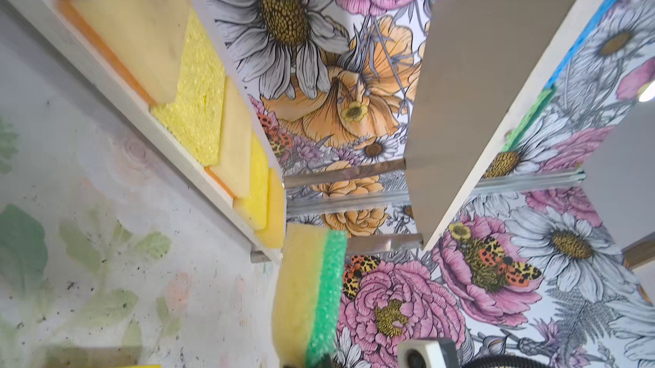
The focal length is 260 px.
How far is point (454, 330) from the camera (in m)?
0.707
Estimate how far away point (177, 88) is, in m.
0.200
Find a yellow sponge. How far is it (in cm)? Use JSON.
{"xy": [191, 117], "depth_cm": 22.4}
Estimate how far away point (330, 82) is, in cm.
59.0
